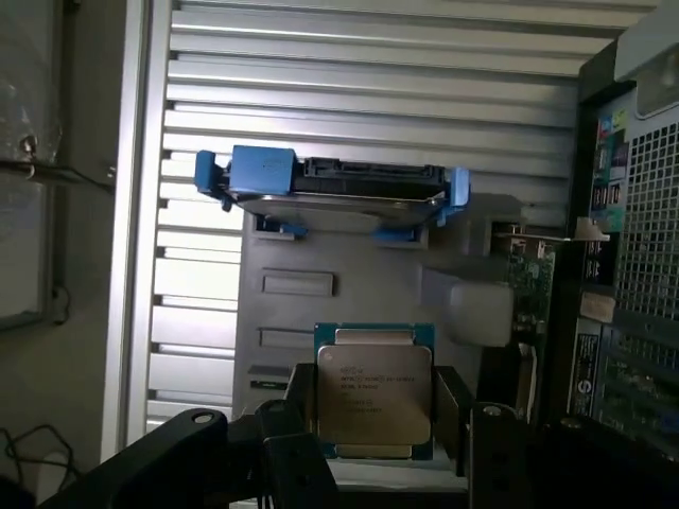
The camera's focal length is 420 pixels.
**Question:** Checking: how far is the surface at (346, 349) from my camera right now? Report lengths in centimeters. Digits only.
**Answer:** 14.0

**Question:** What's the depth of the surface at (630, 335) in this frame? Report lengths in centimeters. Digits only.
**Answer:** 26.9

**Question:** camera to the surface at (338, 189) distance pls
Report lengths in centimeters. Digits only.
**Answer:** 18.1

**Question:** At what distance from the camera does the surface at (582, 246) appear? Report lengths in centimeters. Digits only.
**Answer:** 31.1

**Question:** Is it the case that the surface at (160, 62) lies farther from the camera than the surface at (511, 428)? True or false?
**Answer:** true

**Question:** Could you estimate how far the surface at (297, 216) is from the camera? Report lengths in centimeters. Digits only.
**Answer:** 25.3

